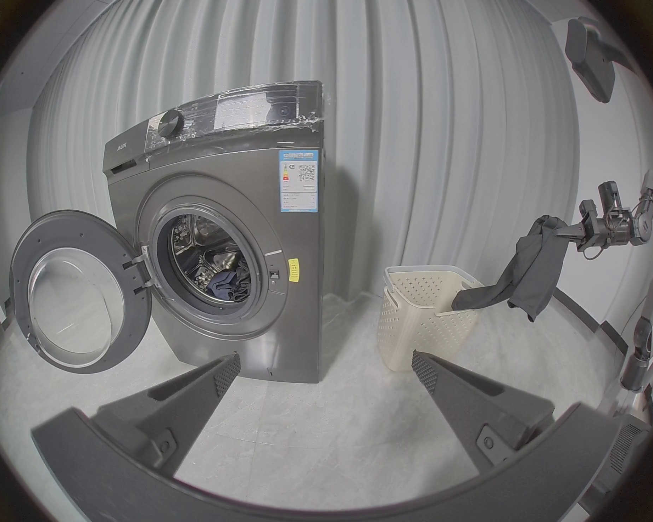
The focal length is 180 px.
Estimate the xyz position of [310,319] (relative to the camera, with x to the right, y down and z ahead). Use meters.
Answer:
(-0.038, 0.142, 0.436)

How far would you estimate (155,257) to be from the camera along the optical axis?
0.374 metres

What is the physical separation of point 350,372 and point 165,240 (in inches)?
29.92

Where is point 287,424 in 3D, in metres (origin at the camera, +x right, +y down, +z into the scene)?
(-0.120, 0.513, 0.449)

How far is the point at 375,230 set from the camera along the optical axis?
0.962 meters

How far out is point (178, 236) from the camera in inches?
22.42

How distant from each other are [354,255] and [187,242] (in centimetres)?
76.7

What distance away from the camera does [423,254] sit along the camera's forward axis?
93.6 centimetres

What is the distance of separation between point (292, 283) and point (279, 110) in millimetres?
331

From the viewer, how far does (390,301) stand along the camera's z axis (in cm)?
59.7

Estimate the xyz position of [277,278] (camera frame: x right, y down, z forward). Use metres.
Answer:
(-0.107, 0.038, 0.393)

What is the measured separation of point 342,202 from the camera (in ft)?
2.829

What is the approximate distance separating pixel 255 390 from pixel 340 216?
0.832 m

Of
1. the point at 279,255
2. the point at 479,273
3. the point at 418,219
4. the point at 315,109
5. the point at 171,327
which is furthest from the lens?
the point at 479,273

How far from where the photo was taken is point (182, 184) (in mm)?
307

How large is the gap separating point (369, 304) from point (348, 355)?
1.244 feet

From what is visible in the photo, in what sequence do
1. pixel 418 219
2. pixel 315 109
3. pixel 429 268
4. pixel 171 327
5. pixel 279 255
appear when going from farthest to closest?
1. pixel 418 219
2. pixel 429 268
3. pixel 171 327
4. pixel 279 255
5. pixel 315 109

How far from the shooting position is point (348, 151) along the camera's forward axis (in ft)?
2.465

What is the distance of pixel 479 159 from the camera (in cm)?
74.9

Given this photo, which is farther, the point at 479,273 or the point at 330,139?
the point at 479,273

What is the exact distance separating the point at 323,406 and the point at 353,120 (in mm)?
1113

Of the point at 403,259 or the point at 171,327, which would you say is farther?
the point at 403,259

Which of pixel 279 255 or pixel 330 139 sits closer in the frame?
pixel 279 255
